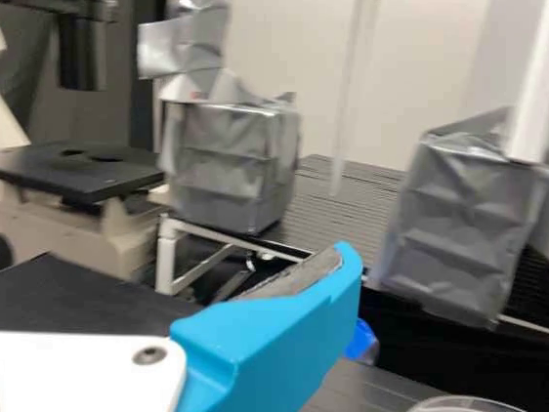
* **distant one of the spot at (87, 298), the spot at (72, 126):** The spot at (72, 126)
* **distance camera to the spot at (45, 307):** 26.2cm
* **the spot at (424, 44) distance from viewpoint:** 85.7cm
* **d(the spot at (45, 307), the spot at (400, 409)):** 20.8cm
* **the spot at (162, 174) depth (from camera):** 47.6cm
* **estimated depth of the spot at (400, 409):** 21.1cm
* **camera depth of the spot at (22, 199):** 50.8cm
